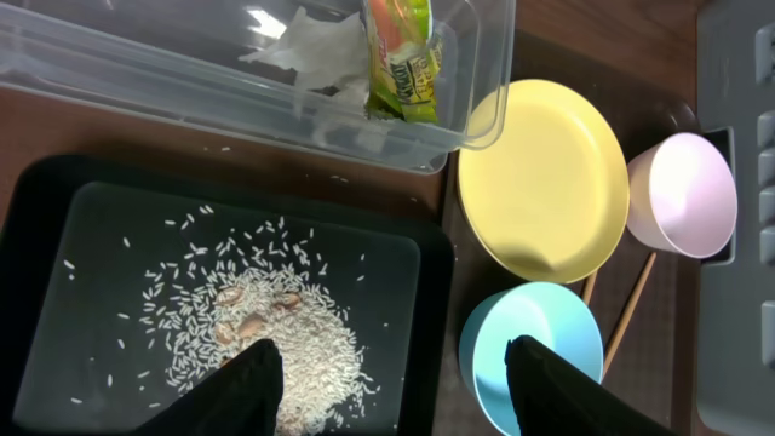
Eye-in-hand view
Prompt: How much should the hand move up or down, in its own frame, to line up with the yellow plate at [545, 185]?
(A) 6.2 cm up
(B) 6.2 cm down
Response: B

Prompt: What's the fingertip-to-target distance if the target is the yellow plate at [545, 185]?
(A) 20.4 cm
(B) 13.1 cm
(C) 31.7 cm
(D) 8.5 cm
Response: C

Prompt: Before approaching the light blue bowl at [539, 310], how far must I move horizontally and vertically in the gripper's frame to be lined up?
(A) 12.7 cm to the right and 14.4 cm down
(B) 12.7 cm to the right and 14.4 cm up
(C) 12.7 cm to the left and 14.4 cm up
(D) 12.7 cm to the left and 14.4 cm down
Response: A

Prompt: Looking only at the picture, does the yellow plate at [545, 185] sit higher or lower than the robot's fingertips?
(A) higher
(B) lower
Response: A

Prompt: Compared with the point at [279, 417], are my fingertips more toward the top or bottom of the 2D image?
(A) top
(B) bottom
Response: A

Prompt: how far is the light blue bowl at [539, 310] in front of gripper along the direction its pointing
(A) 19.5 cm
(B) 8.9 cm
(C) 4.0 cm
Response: A

